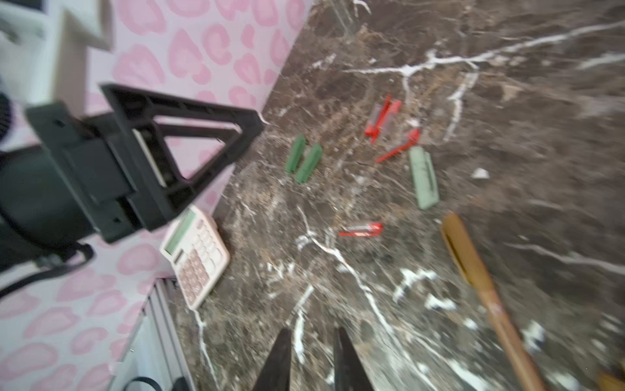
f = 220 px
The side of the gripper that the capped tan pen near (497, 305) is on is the right.
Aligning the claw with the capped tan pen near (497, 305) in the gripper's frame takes 13.4 cm right and 4.7 cm down.
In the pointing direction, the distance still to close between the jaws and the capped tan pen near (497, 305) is 4.6 cm.
